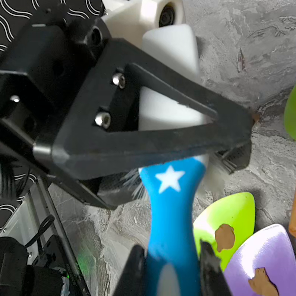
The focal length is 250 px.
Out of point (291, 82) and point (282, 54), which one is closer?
point (291, 82)

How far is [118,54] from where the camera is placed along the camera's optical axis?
0.397 ft

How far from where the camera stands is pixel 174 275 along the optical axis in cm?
8.1

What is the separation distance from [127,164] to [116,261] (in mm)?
329

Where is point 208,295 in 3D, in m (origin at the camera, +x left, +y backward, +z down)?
(-0.018, -0.076, 0.039)

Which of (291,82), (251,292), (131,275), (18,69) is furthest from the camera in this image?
(291,82)

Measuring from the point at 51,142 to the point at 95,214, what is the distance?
386 millimetres

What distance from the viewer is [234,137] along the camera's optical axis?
102mm

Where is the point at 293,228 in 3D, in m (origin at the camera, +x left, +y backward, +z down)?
(-0.134, -0.228, 0.068)

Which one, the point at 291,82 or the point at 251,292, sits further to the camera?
the point at 291,82

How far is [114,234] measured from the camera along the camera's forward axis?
1.381ft

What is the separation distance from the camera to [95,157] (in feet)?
0.33

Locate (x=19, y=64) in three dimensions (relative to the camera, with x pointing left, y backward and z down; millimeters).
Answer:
(50, -100, -31)

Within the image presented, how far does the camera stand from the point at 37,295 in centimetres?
38.2

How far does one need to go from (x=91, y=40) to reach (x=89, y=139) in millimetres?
44

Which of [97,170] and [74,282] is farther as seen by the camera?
[74,282]

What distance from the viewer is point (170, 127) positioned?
0.399 feet

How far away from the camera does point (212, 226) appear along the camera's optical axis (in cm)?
31.3

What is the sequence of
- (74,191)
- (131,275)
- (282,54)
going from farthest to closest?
(282,54)
(74,191)
(131,275)

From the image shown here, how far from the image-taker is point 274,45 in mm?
361

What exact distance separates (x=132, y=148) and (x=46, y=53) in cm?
5.1

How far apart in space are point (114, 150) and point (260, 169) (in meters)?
0.26

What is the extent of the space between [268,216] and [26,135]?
0.864 ft
